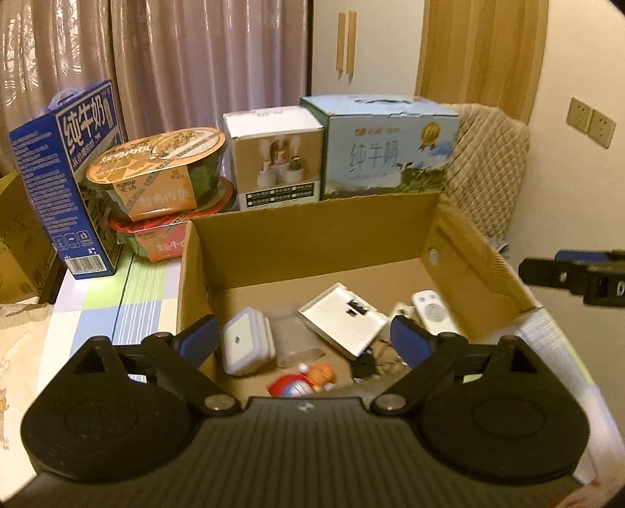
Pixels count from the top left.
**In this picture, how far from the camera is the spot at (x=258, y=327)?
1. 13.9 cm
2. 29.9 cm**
2

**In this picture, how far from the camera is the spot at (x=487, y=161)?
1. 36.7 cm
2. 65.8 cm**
2

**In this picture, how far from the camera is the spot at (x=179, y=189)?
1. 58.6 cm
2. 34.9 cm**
2

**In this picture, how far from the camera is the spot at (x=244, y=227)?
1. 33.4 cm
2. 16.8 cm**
1

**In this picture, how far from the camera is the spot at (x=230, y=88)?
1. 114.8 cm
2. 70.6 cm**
1

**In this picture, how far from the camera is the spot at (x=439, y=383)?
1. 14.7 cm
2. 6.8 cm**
2

